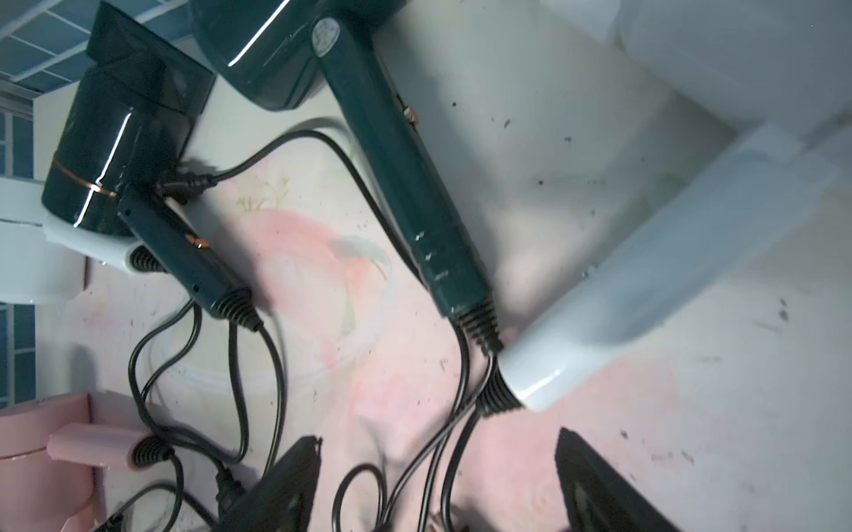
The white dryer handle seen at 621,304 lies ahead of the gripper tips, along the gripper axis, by 40 mm.
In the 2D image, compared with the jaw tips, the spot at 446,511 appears lower.
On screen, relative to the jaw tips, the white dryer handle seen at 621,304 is higher.
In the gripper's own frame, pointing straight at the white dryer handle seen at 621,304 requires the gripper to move up.
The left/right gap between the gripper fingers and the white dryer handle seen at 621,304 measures 77 mm to the right.
